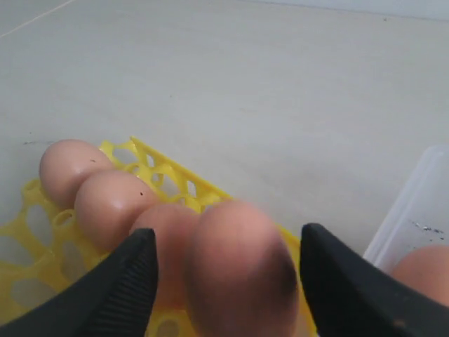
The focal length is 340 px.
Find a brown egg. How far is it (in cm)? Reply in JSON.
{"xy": [242, 282], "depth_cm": 10.2}
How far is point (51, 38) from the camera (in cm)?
55.4
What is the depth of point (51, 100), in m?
0.411
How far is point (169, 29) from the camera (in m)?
0.487
